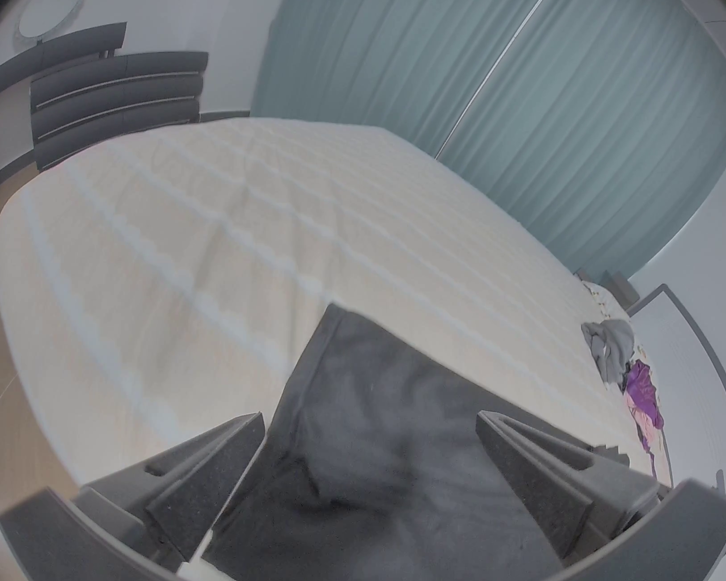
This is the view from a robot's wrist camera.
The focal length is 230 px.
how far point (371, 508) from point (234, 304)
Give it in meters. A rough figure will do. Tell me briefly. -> Measured point to point, point (371, 508) and point (234, 304) are 0.16 m apart.
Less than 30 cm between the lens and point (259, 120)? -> no
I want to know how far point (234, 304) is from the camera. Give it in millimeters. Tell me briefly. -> Point (234, 304) is at a depth of 161 mm.
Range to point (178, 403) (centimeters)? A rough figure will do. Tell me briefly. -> From the viewpoint of this photo, point (178, 403) is 10 cm away.
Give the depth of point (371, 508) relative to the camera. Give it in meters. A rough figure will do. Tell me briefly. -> Looking through the camera, point (371, 508) is about 0.10 m away.
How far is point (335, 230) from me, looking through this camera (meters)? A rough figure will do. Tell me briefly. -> Measured from the camera, point (335, 230) is 0.28 m away.
